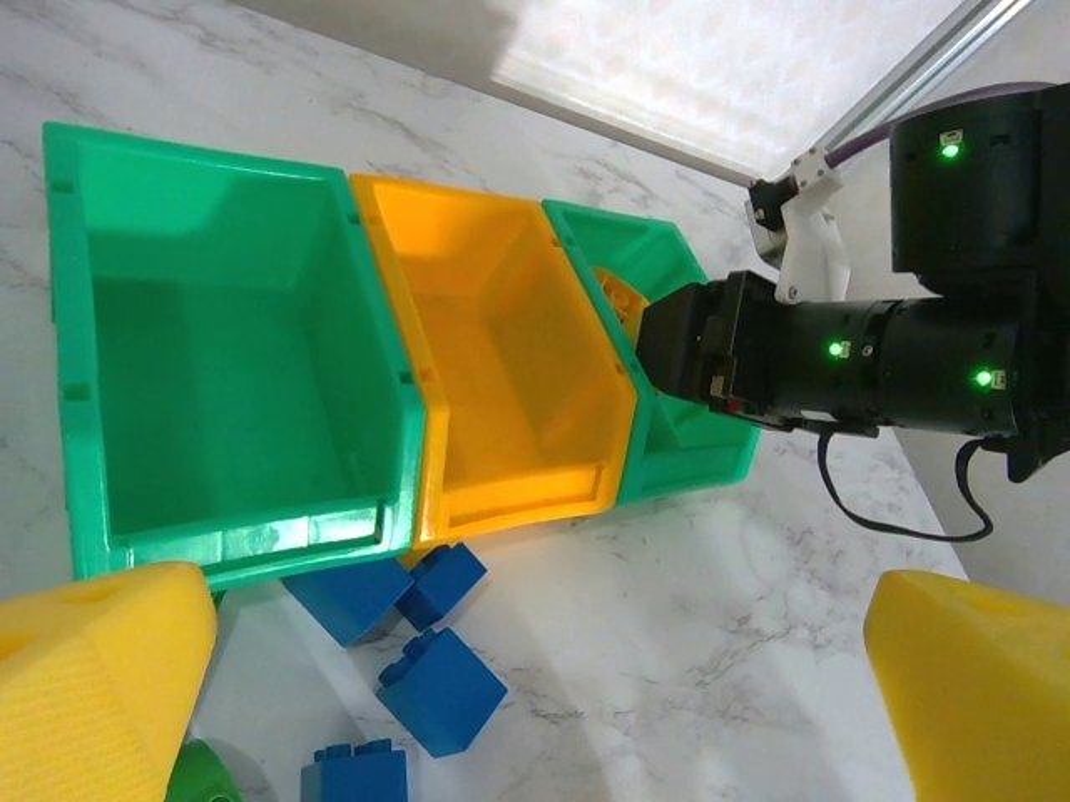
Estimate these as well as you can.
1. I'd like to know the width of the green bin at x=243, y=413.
11.9 cm
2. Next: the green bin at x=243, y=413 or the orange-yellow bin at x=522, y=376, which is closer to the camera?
The green bin
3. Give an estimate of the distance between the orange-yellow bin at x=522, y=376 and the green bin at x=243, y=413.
15.7 cm
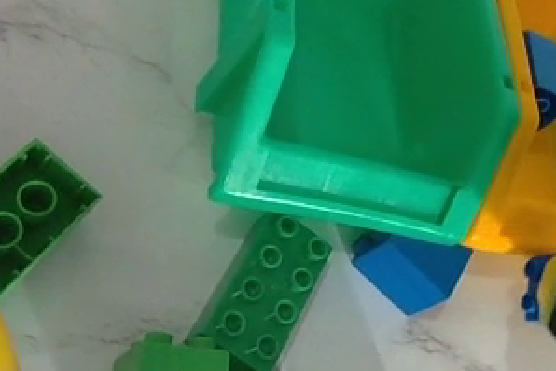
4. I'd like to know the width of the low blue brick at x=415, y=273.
4.6 cm
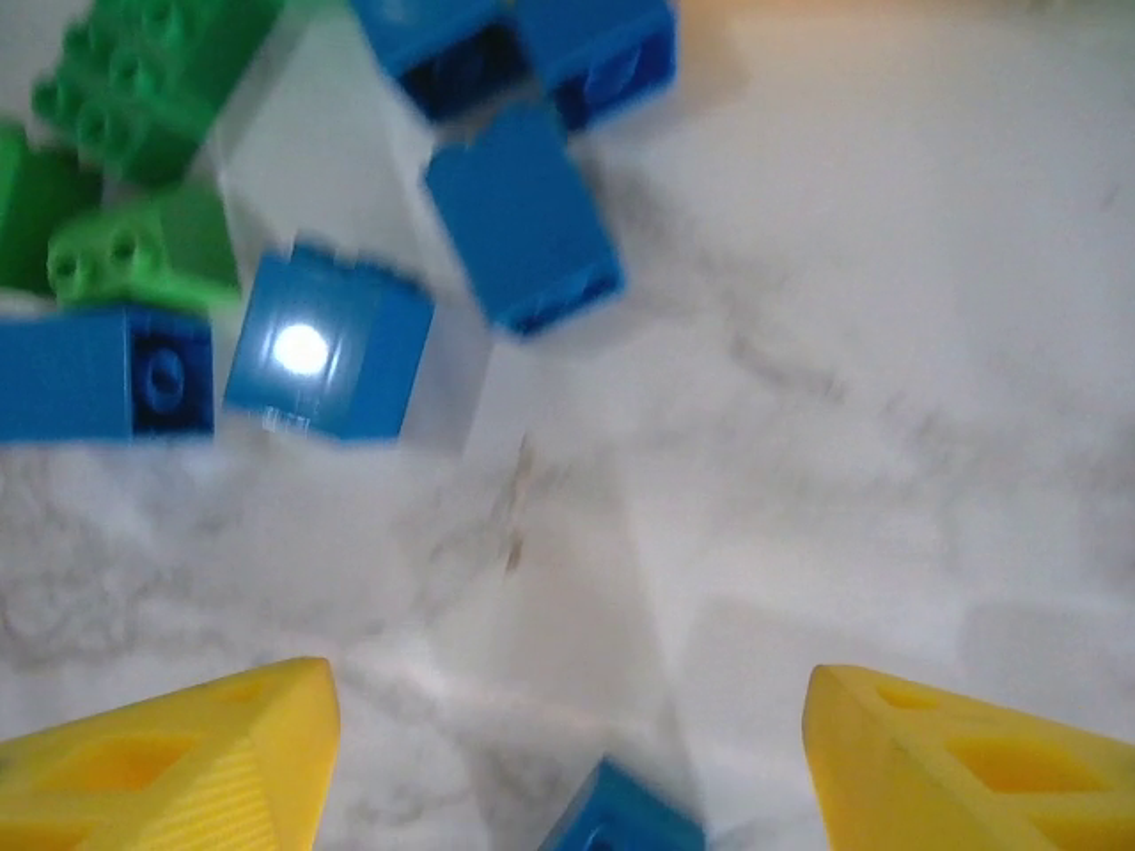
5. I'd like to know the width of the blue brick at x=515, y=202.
3.1 cm
